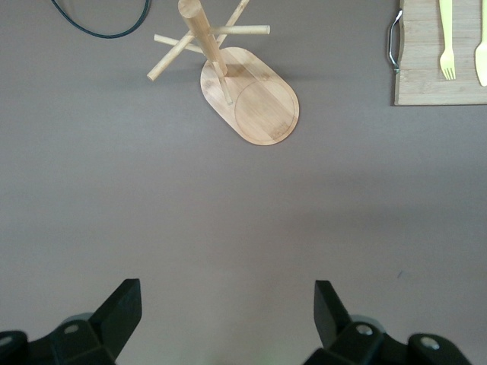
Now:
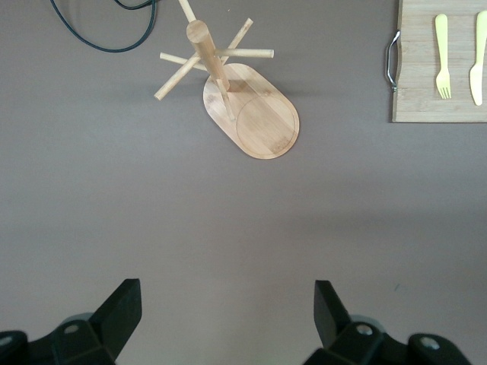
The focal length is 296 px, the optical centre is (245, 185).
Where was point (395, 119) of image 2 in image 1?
[397, 102]
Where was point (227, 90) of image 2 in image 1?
[224, 74]
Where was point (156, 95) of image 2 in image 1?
[149, 75]
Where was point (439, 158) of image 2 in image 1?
[443, 142]
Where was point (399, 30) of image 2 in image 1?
[401, 9]
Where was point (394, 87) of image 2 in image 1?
[396, 68]
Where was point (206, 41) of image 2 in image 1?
[199, 16]
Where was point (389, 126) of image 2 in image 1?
[392, 110]
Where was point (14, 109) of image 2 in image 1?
[10, 98]
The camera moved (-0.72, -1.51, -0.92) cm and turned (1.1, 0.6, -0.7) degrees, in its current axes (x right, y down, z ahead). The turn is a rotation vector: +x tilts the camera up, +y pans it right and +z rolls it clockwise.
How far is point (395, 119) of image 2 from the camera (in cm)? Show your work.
Match in image 1: (397, 102)
Lens distortion: small
Corrected for the turn = (397, 102) rotated by (-1.1, -0.6, 0.7) degrees = (393, 110)
Shift in y = 110 - 119 = -9 px, too small to triangulate
Estimated depth ~ 59.1 cm
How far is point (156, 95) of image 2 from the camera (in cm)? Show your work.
Match in image 1: (149, 75)
Lens distortion: small
Corrected for the turn = (149, 75) rotated by (-1.1, -0.6, 0.7) degrees = (148, 80)
Shift in y = 80 - 95 = -15 px
Pixels from centre = 80 - 185 = -105 px
Depth = (focal length * move down - pixels from centre * move ahead) / shift = (296 * (-1.51) - (-105) * (-0.92)) / (-15) = (-446.96 - 96.6) / (-15) = -543.56 / (-15) = 36.2 cm
